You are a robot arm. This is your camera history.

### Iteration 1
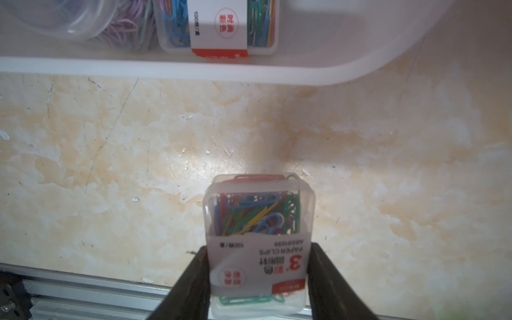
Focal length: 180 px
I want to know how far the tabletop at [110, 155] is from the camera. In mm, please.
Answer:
About 162 mm.
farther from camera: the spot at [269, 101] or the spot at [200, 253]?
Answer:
The spot at [269, 101].
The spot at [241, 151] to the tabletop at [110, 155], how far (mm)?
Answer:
About 120 mm.
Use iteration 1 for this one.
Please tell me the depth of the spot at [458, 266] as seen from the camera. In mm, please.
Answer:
About 174 mm.
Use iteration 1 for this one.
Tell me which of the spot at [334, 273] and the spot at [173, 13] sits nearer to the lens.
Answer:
The spot at [334, 273].

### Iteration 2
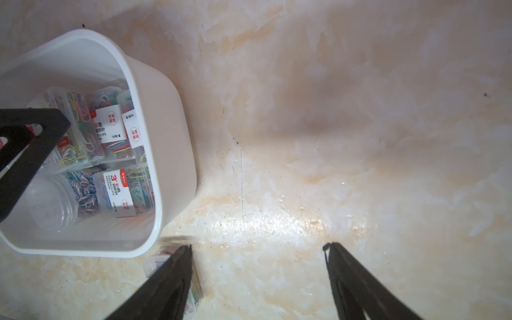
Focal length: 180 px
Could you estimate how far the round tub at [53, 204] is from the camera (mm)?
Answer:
About 186 mm.
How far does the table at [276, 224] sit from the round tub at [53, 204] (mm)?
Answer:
About 233 mm.

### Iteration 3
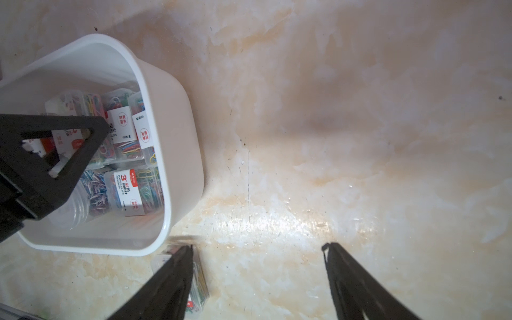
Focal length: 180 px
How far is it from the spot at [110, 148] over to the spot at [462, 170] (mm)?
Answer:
About 317 mm.
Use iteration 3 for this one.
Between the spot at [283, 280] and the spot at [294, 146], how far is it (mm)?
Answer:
About 133 mm.
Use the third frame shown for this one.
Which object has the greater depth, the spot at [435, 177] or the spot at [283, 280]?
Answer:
The spot at [283, 280].
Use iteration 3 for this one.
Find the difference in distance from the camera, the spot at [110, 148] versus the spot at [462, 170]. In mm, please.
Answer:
About 61 mm.
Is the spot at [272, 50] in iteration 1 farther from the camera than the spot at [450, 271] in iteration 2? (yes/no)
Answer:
No.
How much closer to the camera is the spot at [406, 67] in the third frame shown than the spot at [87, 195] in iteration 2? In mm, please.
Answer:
69 mm.
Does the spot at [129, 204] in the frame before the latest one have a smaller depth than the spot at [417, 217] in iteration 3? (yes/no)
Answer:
No.
